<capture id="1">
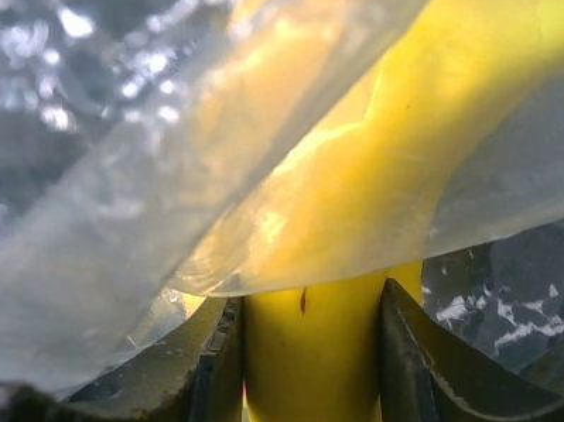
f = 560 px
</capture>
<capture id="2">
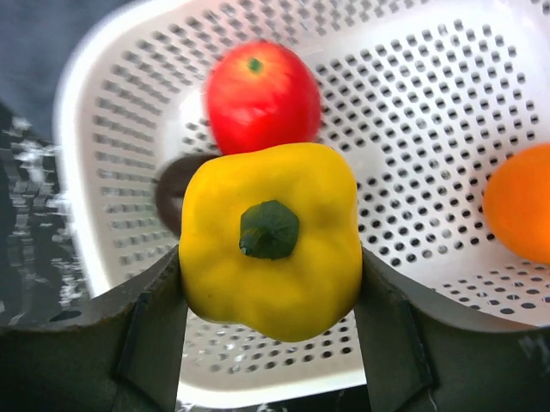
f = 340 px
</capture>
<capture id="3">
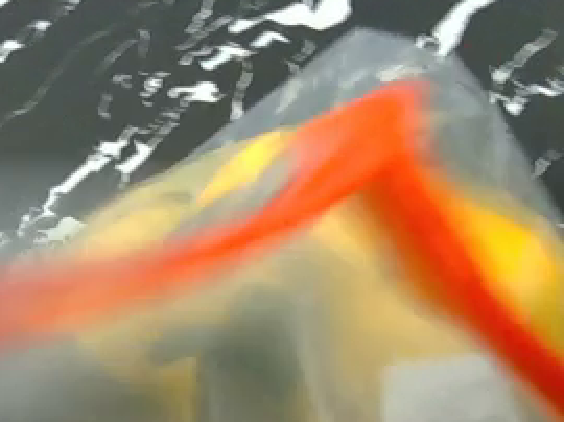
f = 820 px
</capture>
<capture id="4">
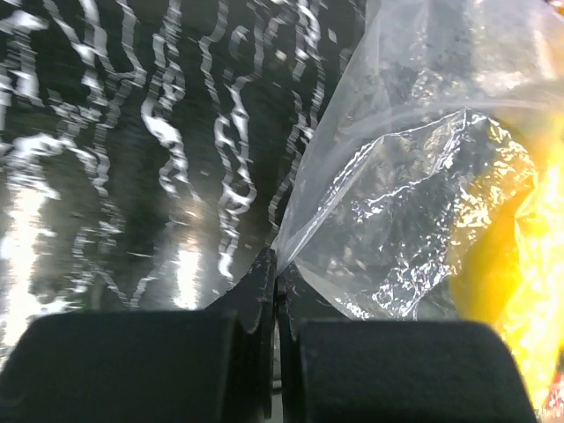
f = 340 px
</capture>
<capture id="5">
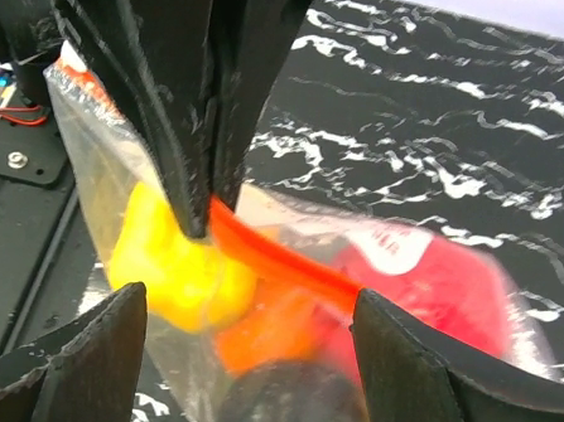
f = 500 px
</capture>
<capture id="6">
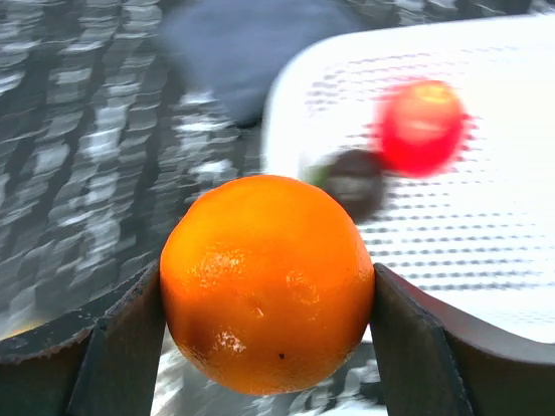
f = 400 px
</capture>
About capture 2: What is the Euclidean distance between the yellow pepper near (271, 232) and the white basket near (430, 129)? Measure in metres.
0.201 m
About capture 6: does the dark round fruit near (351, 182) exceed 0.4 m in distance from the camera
no
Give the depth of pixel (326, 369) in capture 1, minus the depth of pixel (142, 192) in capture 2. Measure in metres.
-0.128 m
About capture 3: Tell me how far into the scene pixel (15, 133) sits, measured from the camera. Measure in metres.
0.367 m
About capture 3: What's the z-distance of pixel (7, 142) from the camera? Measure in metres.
0.365 m
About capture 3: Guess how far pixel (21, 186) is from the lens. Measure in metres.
0.348 m
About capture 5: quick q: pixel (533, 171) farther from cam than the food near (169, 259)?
yes
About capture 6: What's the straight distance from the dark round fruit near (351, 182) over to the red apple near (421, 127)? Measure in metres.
0.067 m
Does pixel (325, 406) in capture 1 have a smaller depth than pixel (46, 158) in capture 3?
yes
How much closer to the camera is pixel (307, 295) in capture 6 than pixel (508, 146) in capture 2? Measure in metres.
0.137 m
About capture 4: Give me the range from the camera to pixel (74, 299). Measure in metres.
0.236 m
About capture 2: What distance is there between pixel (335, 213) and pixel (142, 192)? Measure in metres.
0.183 m
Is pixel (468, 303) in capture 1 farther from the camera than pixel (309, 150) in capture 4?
no
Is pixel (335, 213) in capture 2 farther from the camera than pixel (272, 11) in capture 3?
no
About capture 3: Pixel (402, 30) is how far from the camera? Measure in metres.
0.319 m
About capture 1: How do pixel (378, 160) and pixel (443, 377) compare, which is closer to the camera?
pixel (443, 377)
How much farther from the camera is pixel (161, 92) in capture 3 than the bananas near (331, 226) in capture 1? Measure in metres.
0.229 m
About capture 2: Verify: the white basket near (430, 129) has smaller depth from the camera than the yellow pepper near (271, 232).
no
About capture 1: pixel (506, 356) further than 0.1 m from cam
yes
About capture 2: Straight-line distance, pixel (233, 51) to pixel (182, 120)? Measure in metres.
0.089 m
